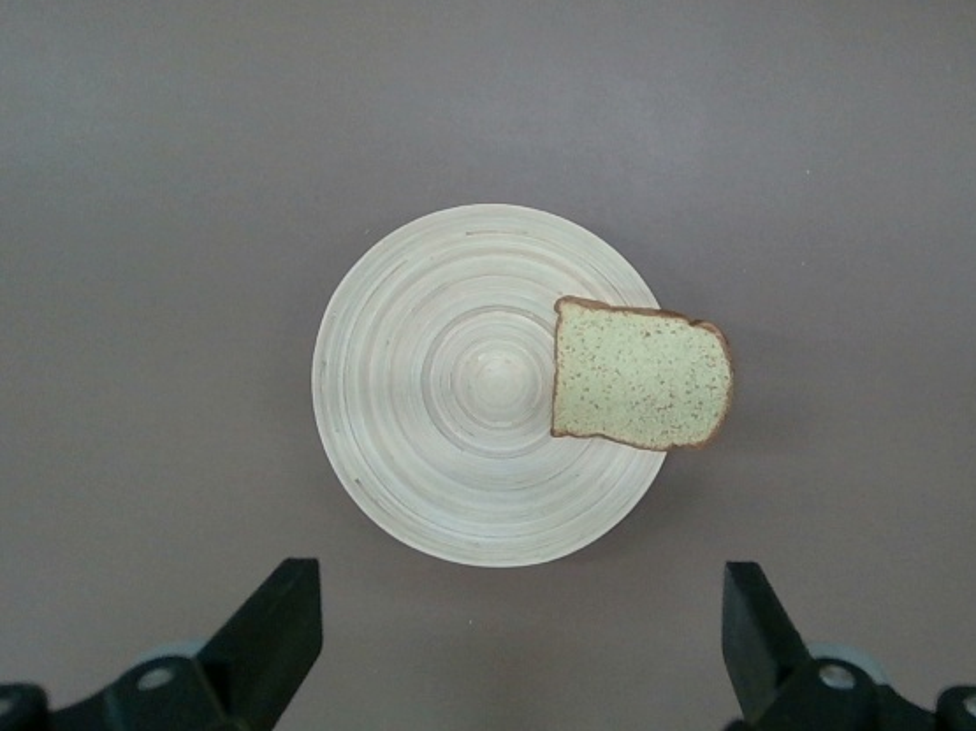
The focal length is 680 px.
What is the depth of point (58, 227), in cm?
58.6
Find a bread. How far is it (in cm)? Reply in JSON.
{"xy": [642, 375], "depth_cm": 52.9}
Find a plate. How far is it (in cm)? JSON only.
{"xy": [435, 340], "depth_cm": 57.5}
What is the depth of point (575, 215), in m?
0.572
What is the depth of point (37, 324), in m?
0.595
